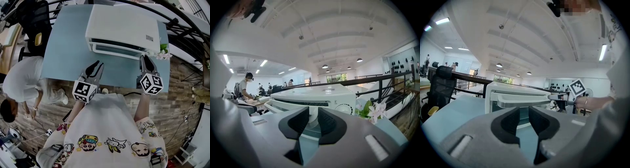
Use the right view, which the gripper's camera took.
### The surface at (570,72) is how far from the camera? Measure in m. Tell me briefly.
Depth: 3.09 meters.

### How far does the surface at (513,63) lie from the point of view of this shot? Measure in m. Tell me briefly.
It's roughly 4.97 meters from the lens.

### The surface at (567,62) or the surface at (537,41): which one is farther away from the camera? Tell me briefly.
Looks like the surface at (567,62).

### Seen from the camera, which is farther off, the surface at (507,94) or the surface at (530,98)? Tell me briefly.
It's the surface at (530,98).

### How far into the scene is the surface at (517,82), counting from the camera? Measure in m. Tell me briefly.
Around 6.10 meters.

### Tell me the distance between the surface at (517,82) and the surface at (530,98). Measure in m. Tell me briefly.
5.95 meters or so.

